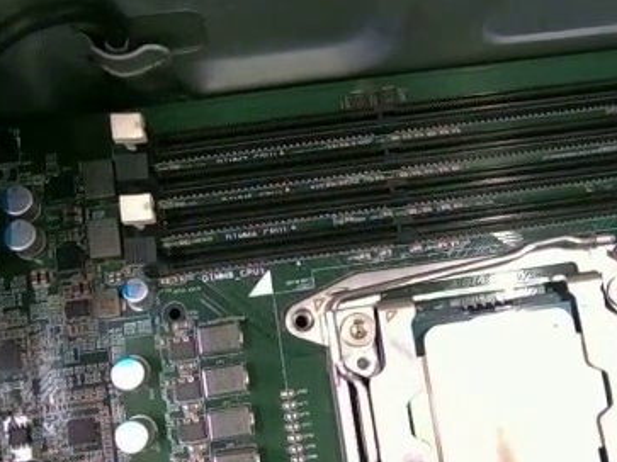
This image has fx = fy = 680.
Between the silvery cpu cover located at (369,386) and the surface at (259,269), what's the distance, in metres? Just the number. 0.041
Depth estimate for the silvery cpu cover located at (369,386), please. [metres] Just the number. 0.164
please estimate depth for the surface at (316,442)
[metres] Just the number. 0.165
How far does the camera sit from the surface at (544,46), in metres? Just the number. 0.190
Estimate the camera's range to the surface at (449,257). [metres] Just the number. 0.176
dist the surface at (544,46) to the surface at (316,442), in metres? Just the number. 0.123
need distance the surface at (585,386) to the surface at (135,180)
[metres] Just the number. 0.120
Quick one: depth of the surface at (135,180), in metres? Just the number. 0.158
